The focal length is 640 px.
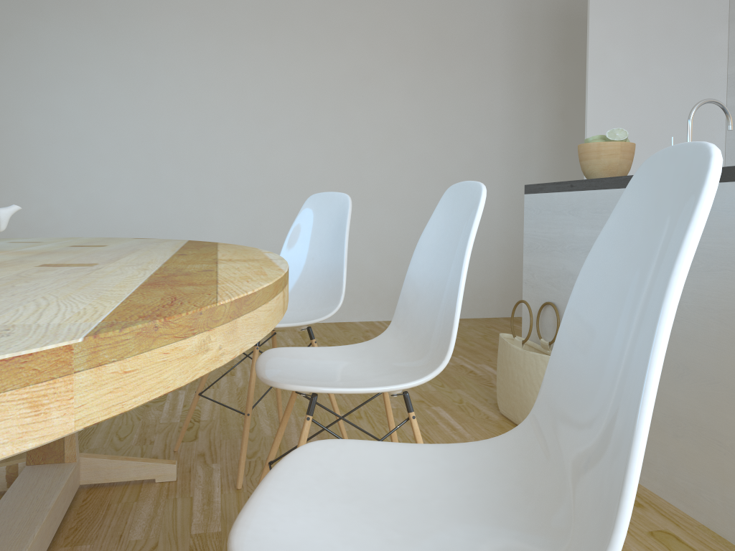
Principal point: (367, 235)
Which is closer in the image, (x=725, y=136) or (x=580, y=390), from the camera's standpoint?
(x=580, y=390)

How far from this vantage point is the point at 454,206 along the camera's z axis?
155 cm

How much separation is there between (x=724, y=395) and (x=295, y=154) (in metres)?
3.53

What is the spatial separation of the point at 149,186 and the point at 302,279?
2.53 meters

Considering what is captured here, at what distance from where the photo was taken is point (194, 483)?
1922 millimetres

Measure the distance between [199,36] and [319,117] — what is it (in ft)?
3.32

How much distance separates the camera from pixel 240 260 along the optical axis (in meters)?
1.23

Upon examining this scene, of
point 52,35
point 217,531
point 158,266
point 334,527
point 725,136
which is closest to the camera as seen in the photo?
point 334,527

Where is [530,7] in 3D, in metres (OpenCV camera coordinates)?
(1.30, -1.82, 5.07)

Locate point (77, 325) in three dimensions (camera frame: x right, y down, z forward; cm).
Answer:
(-24, 7, 52)

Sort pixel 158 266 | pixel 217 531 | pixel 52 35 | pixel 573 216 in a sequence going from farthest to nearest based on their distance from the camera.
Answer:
1. pixel 52 35
2. pixel 573 216
3. pixel 217 531
4. pixel 158 266

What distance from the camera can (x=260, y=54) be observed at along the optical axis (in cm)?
460

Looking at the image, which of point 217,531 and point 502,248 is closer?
point 217,531

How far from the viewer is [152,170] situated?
4459 millimetres

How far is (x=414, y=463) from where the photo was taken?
35.9 inches

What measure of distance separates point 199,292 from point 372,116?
4189 millimetres

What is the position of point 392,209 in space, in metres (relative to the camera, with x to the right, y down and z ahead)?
(0.19, -0.20, 4.87)

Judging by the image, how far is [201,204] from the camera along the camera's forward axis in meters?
4.54

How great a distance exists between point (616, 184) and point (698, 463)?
33.9 inches

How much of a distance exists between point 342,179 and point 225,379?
2.07 metres

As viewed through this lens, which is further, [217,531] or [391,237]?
[391,237]

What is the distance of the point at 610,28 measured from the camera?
3728mm

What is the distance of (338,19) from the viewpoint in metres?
4.72
